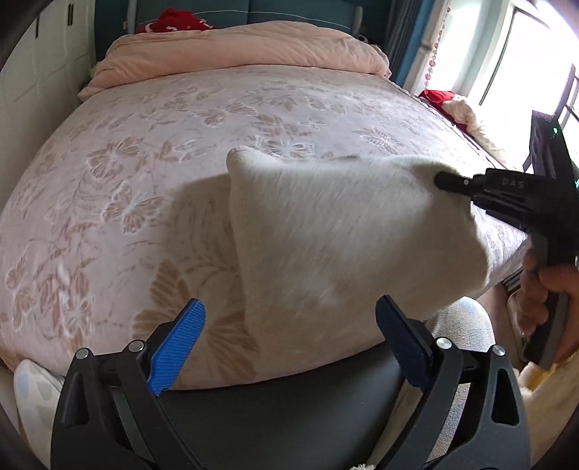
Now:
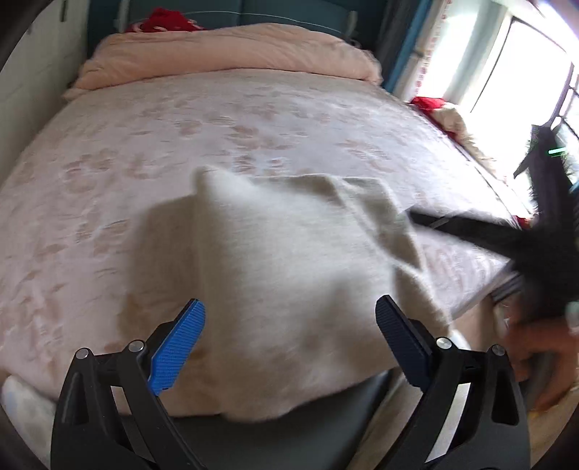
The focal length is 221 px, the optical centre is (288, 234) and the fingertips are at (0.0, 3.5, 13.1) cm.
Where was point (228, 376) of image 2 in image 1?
[266, 340]
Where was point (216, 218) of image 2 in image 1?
[253, 193]
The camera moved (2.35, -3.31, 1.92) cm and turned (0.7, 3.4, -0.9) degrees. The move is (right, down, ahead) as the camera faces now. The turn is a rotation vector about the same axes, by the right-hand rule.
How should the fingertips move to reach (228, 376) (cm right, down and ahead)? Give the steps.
Same point in image 1: (266, 340)
Lens distortion: too large to triangulate
Estimated depth: about 13.9 cm
Right of the camera: about -4.6 cm
Down from the camera: about 10.8 cm
Offset = (right, down, depth) - fingertips = (-4.6, 10.8, 13.9) - (0.0, 3.5, 13.1) = (-4.6, 7.3, 0.8) cm
Between the fingers? no
